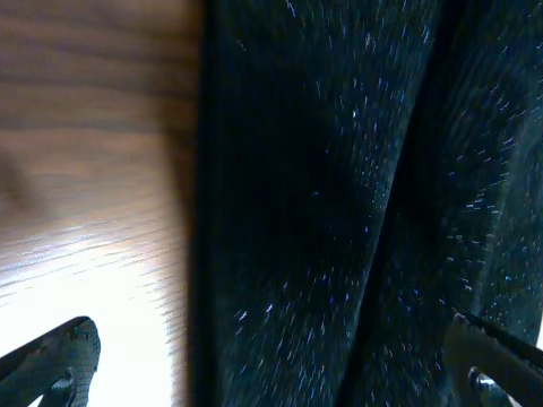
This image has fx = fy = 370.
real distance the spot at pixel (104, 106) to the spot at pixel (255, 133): 6 cm
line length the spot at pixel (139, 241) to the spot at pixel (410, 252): 15 cm
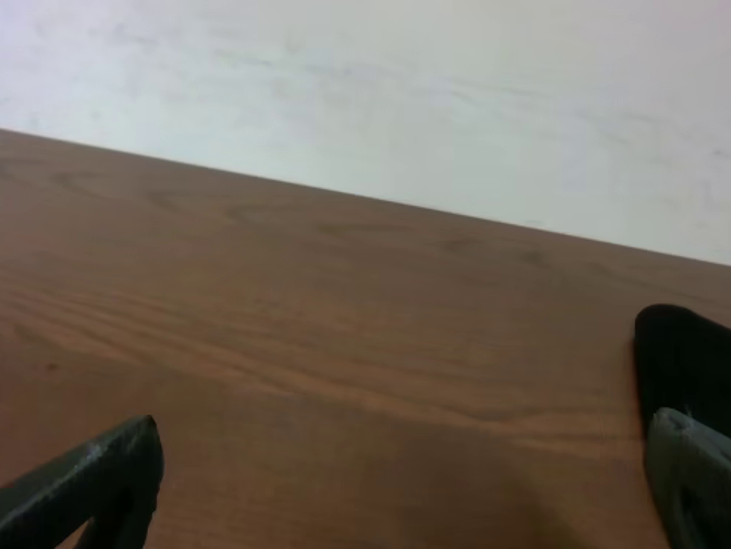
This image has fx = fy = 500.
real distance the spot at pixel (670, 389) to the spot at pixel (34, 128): 79 cm
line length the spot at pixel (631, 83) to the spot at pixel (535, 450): 42 cm
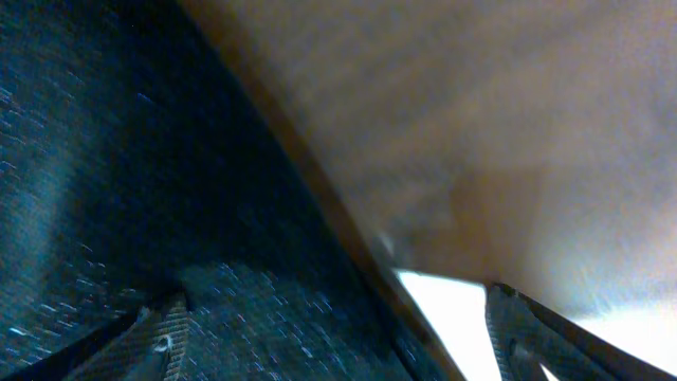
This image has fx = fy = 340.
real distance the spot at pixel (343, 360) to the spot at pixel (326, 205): 5 cm
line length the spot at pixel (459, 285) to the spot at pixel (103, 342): 9 cm
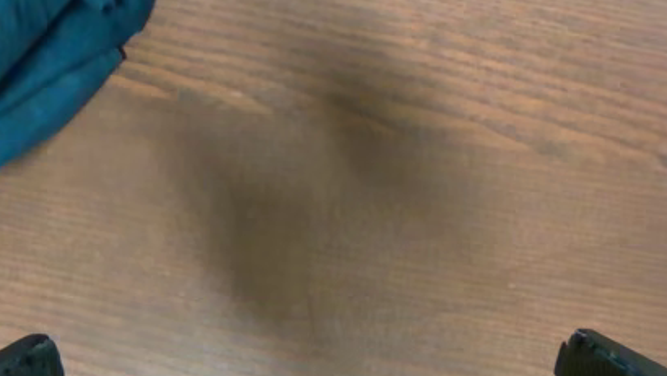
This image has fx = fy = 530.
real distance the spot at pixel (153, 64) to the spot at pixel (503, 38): 23 cm
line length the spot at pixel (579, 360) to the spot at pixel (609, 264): 25 cm
